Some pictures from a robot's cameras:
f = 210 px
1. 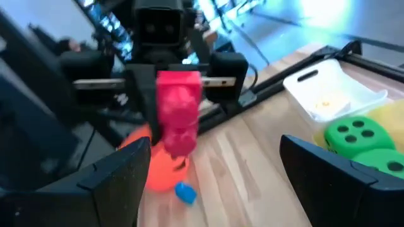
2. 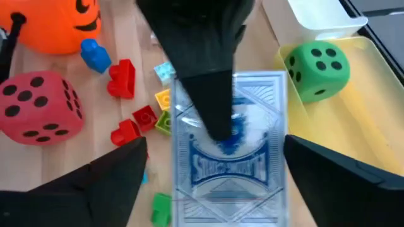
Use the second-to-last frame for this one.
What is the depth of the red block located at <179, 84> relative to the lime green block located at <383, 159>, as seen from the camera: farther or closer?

closer

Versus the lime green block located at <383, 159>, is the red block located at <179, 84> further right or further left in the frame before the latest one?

left

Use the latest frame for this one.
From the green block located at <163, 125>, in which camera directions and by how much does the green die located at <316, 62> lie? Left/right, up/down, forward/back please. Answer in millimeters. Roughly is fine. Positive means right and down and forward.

[239, -97, -8]

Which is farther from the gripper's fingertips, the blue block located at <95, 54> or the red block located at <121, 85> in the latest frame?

blue block

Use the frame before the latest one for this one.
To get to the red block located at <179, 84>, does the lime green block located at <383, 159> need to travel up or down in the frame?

up

